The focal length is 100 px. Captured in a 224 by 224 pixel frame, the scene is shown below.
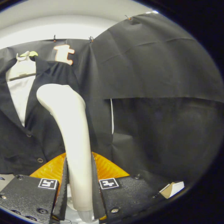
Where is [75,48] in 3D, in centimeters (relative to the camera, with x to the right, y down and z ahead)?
(-30.1, -76.1, 77.6)

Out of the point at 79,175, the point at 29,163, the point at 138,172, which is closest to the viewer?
the point at 79,175

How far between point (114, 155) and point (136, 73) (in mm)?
882

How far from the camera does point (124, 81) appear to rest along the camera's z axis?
661 mm

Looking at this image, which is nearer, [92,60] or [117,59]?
[117,59]

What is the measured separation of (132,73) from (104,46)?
42.1cm

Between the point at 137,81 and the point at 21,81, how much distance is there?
58.9 centimetres

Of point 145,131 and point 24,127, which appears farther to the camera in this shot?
point 145,131

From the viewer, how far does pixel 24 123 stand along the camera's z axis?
0.222 m

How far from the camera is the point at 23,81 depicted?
22.5 centimetres

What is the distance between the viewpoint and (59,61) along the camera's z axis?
330mm

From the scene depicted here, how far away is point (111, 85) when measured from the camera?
2.561ft

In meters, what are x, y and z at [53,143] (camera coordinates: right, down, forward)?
(-0.193, 0.125, 0.285)

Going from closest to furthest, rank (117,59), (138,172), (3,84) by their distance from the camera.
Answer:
1. (3,84)
2. (117,59)
3. (138,172)

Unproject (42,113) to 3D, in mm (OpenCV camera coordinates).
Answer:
(-219, 3, 263)

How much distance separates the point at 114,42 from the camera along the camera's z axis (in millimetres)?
598

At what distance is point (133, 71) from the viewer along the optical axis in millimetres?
574

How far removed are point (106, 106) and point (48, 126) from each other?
0.700 meters

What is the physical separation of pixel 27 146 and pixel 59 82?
0.932ft

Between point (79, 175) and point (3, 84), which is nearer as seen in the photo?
point (79, 175)

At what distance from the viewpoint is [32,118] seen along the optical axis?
0.242 metres

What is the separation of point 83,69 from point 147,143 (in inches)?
37.37

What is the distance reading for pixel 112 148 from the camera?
977 mm
